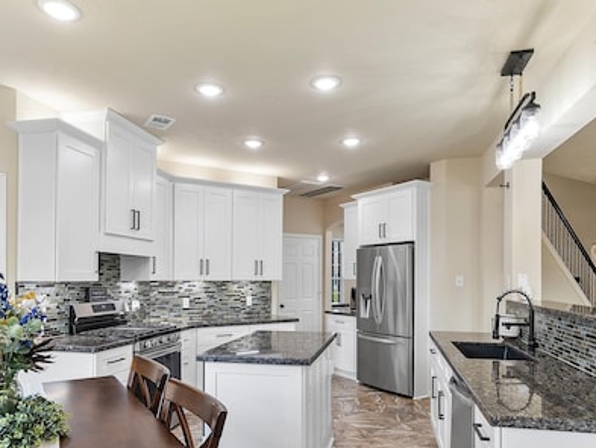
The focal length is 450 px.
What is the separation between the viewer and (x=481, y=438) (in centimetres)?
167

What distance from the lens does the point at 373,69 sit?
290 cm

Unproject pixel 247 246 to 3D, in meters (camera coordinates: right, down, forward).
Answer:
(-0.61, 0.29, 5.37)

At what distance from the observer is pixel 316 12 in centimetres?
230

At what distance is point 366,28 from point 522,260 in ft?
6.94

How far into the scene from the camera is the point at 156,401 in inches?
66.7

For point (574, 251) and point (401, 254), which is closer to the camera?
point (401, 254)

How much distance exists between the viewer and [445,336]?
3.41m

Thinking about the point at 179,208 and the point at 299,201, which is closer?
the point at 179,208

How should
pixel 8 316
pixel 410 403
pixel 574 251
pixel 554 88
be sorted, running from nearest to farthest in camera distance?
pixel 8 316 < pixel 554 88 < pixel 410 403 < pixel 574 251

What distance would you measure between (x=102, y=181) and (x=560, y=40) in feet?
10.2

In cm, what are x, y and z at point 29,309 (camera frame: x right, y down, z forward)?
(-84, 27, 135)

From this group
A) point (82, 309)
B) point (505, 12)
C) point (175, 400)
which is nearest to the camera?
point (175, 400)

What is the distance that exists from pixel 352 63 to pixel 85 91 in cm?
187

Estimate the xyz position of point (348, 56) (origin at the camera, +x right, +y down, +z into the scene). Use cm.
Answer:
(29, -97, 274)

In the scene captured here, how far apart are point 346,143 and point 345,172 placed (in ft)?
3.85

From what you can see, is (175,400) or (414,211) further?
(414,211)

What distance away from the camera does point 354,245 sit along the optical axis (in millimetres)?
5982

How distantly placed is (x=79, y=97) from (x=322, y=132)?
2.00 metres

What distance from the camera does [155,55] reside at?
2.70 m

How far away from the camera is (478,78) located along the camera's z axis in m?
3.04

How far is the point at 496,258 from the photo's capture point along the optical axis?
15.9 feet

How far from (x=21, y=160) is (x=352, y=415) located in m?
3.54
